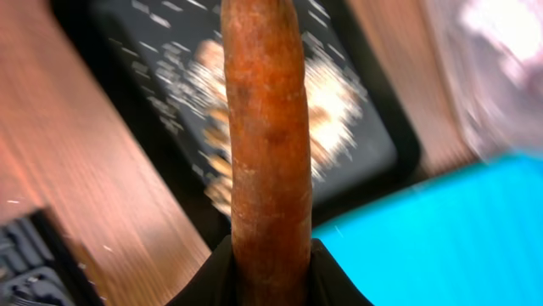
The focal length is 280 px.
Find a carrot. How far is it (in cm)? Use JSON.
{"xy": [260, 32], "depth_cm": 7.2}
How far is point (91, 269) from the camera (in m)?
0.300
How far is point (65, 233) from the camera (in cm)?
29.3
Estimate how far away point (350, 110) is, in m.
0.232
